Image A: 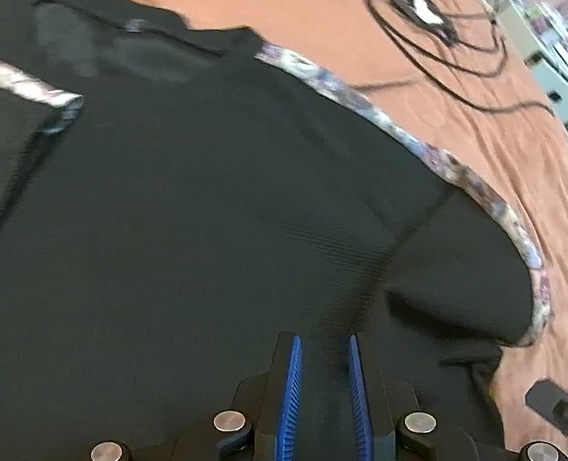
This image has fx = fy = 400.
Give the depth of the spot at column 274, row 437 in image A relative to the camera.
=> 0.074 meters
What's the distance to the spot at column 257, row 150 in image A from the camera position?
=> 0.233 meters
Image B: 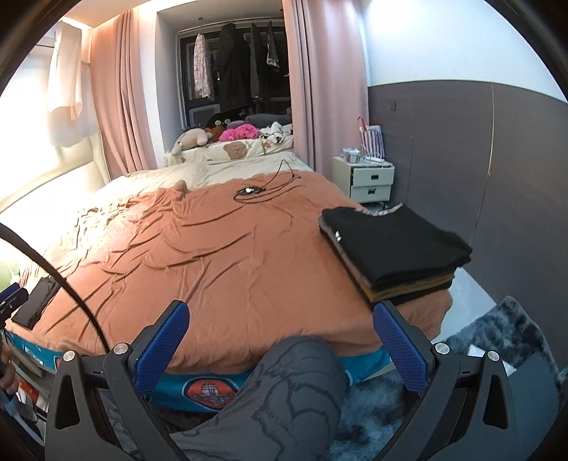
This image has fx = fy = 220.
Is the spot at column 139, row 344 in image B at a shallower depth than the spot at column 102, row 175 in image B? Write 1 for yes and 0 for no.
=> 1
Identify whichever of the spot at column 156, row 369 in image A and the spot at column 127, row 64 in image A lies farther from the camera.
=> the spot at column 127, row 64 in image A
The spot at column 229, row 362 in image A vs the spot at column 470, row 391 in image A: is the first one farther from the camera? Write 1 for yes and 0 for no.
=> 0
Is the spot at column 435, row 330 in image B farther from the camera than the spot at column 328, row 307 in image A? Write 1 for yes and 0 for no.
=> 1
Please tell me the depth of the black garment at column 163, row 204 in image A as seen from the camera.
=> 0.193 meters
